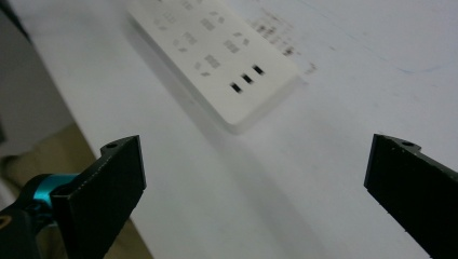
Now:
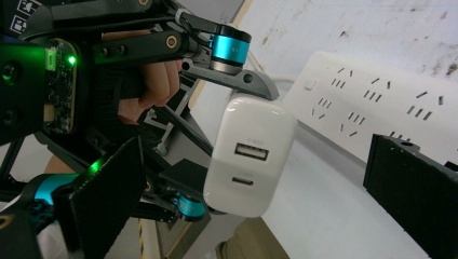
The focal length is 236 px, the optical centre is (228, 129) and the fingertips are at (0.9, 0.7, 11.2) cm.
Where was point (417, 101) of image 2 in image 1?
[232, 38]
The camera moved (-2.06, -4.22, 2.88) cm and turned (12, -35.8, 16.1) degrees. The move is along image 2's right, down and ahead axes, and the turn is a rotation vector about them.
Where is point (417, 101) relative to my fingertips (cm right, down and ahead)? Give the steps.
Same point in image 1: (232, 38)
Lens distortion: small
With the camera's turn undone = (232, 38) rotated by (-12, 35.8, -16.1) degrees = (371, 60)
Parallax in x = 371 - 417 = -46 px
Pixels from centre = 371 - 228 = 143 px
Depth = (focal length · move right - pixels from centre · move ahead) / parallax = (236 · (-2.06) - 143 · 2.88) / (-46) = (-486.16 - 411.84) / (-46) = -898 / (-46) = 19.5 cm
Right of the camera ≈ 15.8 cm
Down from the camera ≈ -2.3 cm
Offset = (right, down, depth) - fingertips = (15.8, -2.3, 19.5) - (0.9, 0.7, 11.2) = (14.9, -3.0, 8.3) cm
If I closed now, would that point be between the fingertips? no
